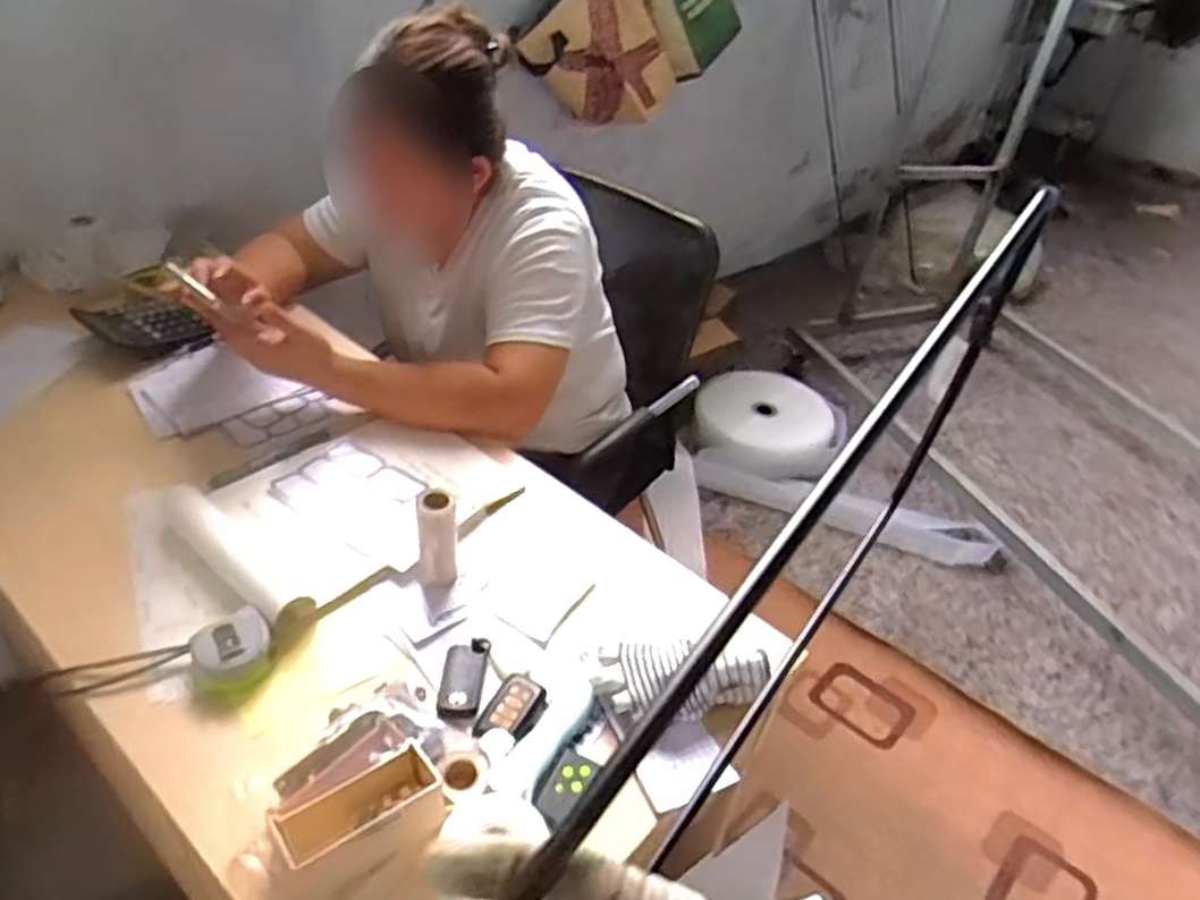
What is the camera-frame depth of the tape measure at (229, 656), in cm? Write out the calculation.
Opposite edges: (237, 610), (236, 693)
Real size across the line of sight ≈ 7.3 cm
Size in pixels = √((237 - 236)² + (693 - 610)²) = 83 px
Focal length ≈ 840 px
Distance = focal length · real size / size in pixels = 840 · 7.3 / 83 = 73.9 cm
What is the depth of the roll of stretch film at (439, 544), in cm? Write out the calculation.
Opposite edges: (434, 488), (439, 589)
Real size across the line of sight ≈ 9.7 cm
Size in pixels = √((439 - 434)² + (589 - 488)²) = 101 px
Distance = focal length · real size / size in pixels = 840 · 9.7 / 101 = 80.7 cm
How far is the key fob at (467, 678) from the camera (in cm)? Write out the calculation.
Opposite edges: (472, 639), (455, 719)
Real size across the line of sight ≈ 7.4 cm
Size in pixels = √((472 - 455)² + (719 - 639)²) = 82 px
Distance = focal length · real size / size in pixels = 840 · 7.4 / 82 = 75.8 cm
